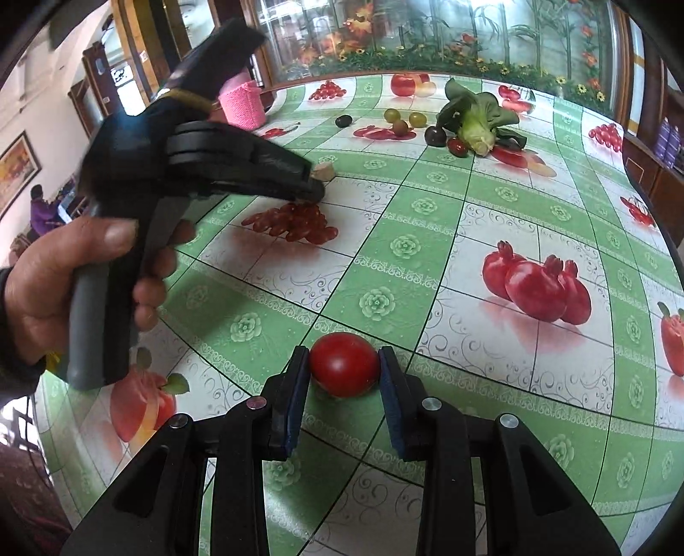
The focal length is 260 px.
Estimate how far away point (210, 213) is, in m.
0.250
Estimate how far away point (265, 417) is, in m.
0.072
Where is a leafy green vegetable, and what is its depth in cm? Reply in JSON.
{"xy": [473, 116], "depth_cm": 23.0}
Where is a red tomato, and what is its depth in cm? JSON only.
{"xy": [343, 362], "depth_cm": 10.4}
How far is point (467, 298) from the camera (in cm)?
14.0
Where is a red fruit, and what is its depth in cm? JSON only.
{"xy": [533, 286], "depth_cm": 13.5}
